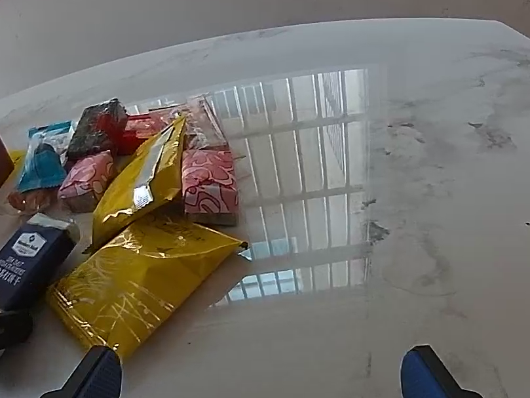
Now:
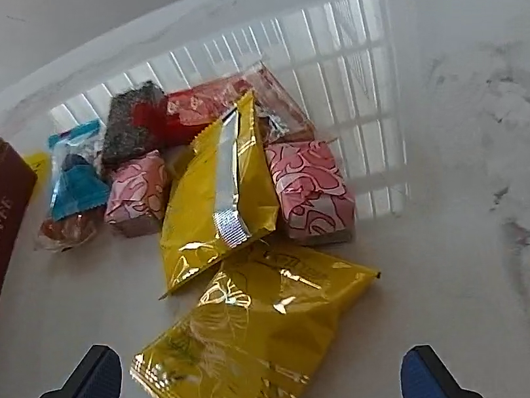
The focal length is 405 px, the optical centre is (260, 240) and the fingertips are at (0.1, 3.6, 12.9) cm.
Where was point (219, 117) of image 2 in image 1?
[160, 130]
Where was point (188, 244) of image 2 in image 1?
[112, 213]
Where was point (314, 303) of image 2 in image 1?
[185, 254]
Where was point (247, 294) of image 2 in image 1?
[141, 243]
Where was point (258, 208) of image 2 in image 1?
[166, 189]
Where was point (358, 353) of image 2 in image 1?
[218, 300]
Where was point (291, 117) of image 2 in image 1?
[213, 135]
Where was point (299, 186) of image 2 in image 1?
[197, 175]
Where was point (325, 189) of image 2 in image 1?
[217, 179]
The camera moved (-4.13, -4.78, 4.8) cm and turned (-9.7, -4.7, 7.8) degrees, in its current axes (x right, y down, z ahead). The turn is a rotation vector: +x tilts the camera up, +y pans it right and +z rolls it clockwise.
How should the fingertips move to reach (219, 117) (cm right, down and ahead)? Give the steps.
In image 1: (160, 130)
Lens distortion: too large to triangulate
Depth ≈ 24.6 cm
Right of the camera ≈ -2.5 cm
Down from the camera ≈ -7.8 cm
From the fingertips = (right, down, depth) - fingertips = (-2.5, -7.8, 24.6) - (0.1, 3.6, 12.9) = (-2.6, -11.4, 11.7) cm
Would closing now pinch that exact spot? no
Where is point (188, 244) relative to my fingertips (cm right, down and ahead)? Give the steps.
In image 1: (112, 213)
Lens distortion: small
Corrected for the turn = (112, 213) rotated by (9.7, 4.7, -7.8) degrees = (139, 163)
Disparity in y = 163 - 244 = -81 px
Pixels from centre = 163 - 240 = -77 px
Depth = (focal length × move down - pixels from centre × move ahead) / disparity = (405 × (-4.78) - (-77) × 4.8) / (-81) = (-1935.9 - (-369.6)) / (-81) = -1566.3 / (-81) = 19.3 cm
Right of the camera = (x - centre x) × depth / focal length = (188 - 260) × 19.3 / 405 = -3.4 cm
Down from the camera = (y - centre y) × depth / focal length = (244 - 240) × 19.3 / 405 = 0.2 cm
From the fingertips = (right, down, depth) - fingertips = (-3.4, 0.2, 19.3) - (0.1, 3.6, 12.9) = (-3.5, -3.4, 6.4) cm
Would closing now pinch that exact spot? no
